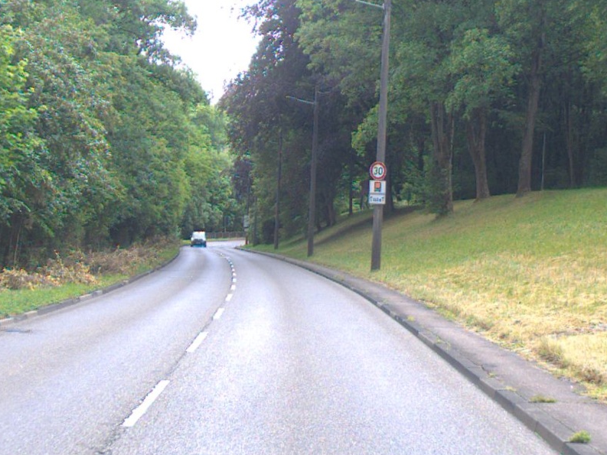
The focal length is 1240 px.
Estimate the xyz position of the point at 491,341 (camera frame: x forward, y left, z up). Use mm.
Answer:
(17124, -2620, -1509)

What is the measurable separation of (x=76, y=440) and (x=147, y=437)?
1.83ft

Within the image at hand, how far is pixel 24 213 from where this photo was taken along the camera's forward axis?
121 ft

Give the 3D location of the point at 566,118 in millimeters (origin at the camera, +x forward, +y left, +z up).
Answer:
(76801, -16392, 6527)

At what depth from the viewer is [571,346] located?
1470cm

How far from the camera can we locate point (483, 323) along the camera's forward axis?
20.2 metres

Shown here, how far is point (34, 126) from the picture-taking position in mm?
32323

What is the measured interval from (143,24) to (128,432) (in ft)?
196

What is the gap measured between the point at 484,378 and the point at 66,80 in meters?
21.4

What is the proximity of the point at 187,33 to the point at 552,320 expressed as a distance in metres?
61.6

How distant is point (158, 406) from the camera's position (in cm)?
1113

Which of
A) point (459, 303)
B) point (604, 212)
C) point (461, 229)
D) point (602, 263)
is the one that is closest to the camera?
point (459, 303)

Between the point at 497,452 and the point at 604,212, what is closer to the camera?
the point at 497,452

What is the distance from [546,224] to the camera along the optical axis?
133ft

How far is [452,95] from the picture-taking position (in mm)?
53994

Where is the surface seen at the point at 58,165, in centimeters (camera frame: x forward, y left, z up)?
(3430, 675, 162)

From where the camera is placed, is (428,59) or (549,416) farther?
(428,59)

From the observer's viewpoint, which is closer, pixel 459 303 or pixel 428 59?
pixel 459 303

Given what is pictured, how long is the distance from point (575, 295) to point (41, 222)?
75.0 feet

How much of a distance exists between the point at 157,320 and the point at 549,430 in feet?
42.8

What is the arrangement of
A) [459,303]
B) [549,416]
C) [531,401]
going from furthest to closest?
[459,303], [531,401], [549,416]

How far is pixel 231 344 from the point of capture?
1726 cm

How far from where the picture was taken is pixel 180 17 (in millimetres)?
75221
